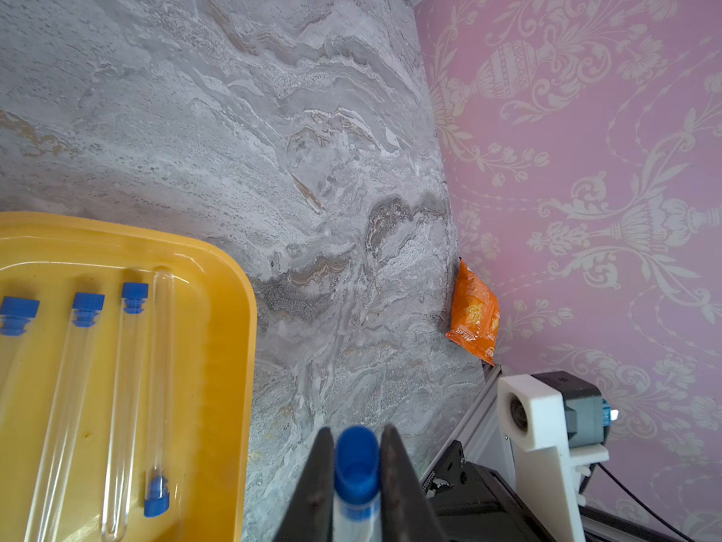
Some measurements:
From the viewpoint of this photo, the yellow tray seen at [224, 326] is 25.0 centimeters away.
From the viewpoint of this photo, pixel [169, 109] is 25.5 centimeters away.
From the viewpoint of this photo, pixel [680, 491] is 53.9 centimeters away.
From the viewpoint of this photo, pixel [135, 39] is 24.0 centimeters away.
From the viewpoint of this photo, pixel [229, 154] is 28.9 centimeters away.
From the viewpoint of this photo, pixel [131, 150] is 23.5 centimeters away.
